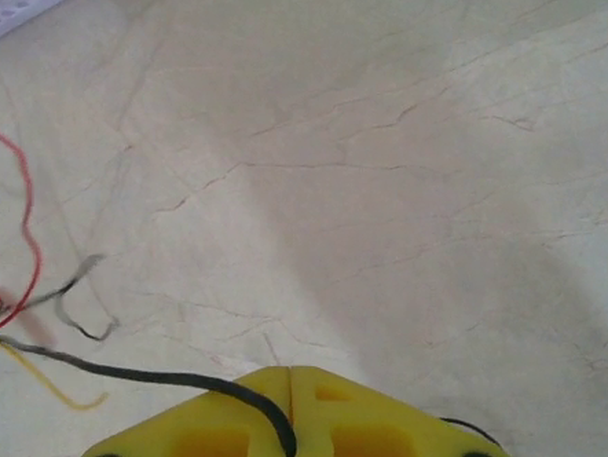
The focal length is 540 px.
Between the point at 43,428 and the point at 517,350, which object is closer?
the point at 517,350

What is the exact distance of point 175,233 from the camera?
12.45 inches

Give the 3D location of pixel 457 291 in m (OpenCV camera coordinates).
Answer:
(0.068, 0.028, 0.246)

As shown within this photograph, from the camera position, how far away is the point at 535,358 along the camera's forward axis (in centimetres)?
23.3

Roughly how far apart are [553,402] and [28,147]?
35.7 centimetres

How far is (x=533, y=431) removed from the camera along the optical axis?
0.768 ft

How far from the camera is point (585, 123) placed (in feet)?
0.724

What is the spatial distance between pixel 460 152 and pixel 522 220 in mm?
40

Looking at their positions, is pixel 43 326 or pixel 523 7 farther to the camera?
pixel 43 326

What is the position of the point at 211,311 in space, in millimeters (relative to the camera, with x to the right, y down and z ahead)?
(-53, 47, 306)

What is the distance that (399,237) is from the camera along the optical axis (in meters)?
0.257

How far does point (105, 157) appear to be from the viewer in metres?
0.341

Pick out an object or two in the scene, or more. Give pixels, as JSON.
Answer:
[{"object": "single black cable", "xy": [143, 376]}]

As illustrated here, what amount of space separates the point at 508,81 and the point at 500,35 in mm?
21

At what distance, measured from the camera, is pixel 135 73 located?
327mm

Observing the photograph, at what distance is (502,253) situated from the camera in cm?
23.7

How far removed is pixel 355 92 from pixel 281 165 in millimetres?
54

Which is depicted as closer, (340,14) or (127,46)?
(340,14)
